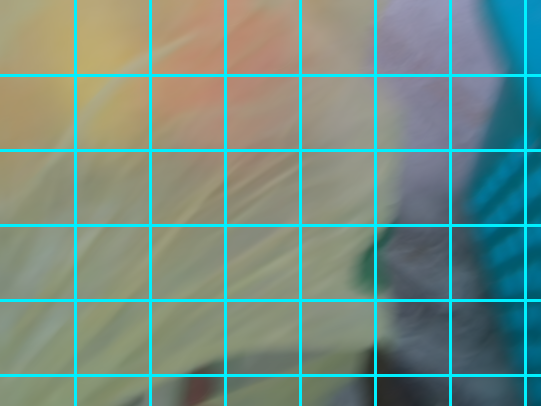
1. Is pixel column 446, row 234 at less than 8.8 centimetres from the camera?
No.
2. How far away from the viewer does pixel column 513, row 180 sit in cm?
12.9 centimetres.
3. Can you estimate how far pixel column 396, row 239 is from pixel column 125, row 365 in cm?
12.6 centimetres.
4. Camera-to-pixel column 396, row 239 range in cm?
18.3 centimetres.
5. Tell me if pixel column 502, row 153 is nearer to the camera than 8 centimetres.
No.
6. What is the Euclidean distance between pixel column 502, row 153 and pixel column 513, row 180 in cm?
0.9 centimetres.
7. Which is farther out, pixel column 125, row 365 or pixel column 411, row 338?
Pixel column 411, row 338.
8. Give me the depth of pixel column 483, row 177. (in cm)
15.3 centimetres.
